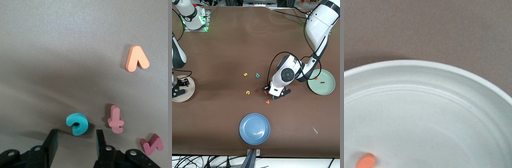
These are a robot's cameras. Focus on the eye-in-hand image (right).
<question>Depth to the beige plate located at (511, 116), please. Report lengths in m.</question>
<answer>0.19m.</answer>
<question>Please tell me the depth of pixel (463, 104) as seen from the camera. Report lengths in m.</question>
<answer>0.20m.</answer>
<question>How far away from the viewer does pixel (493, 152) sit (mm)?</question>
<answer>205mm.</answer>
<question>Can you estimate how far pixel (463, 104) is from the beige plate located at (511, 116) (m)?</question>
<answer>0.03m.</answer>
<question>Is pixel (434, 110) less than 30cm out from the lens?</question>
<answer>Yes.</answer>
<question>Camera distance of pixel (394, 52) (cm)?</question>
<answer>20cm.</answer>
